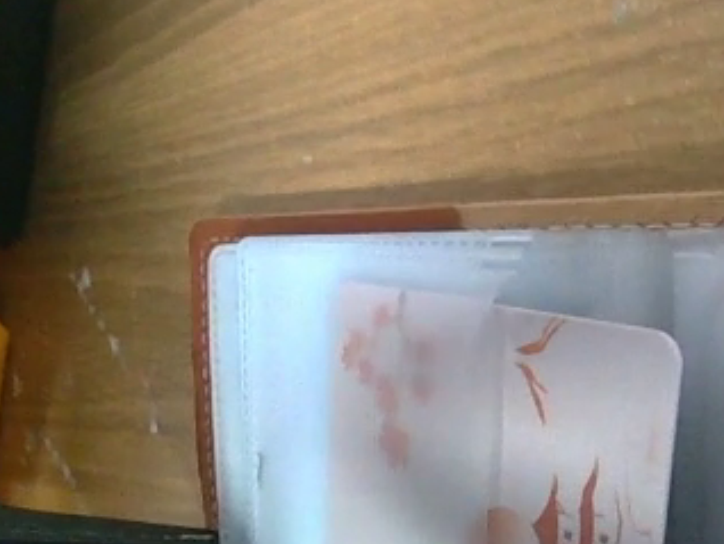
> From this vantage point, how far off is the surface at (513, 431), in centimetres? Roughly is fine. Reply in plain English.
In camera coordinates, the surface at (513, 431) has a depth of 10 cm.
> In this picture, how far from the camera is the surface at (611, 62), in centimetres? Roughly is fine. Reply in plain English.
In camera coordinates, the surface at (611, 62) has a depth of 10 cm.
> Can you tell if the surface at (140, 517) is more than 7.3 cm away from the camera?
yes
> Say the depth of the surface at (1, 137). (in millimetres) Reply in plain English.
The surface at (1, 137) sits 197 mm from the camera.
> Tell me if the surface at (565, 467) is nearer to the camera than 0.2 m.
yes
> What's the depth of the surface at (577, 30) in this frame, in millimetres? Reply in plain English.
Looking through the camera, the surface at (577, 30) is about 106 mm away.
